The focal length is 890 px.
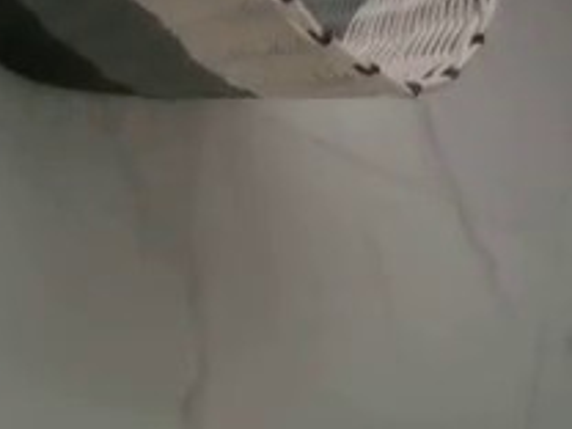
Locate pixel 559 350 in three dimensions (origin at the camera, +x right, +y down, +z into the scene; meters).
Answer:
(0.341, 0.167, 1.176)

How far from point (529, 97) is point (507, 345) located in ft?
1.054

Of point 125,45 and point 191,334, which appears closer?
point 125,45

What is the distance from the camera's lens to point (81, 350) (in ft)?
2.837

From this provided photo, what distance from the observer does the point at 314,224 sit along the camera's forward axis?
1.010 m

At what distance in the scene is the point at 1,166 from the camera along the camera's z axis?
83.4cm

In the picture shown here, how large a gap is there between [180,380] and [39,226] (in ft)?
0.694

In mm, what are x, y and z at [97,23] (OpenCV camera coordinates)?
(-144, -146, 660)

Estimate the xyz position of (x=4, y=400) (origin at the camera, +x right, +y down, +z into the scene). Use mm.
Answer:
(-259, 169, 824)

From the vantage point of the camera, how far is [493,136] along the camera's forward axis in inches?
45.38

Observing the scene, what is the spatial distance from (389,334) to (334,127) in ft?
0.797

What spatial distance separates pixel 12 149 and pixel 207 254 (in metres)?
0.230

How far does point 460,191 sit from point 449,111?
10.0cm

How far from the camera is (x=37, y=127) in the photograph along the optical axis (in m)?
0.854

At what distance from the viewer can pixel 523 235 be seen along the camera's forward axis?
1164 millimetres

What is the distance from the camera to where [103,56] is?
0.714m

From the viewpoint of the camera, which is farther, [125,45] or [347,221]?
[347,221]

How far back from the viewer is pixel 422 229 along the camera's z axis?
1083mm

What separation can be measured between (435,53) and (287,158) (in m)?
0.422

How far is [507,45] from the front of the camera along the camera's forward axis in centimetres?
118.0
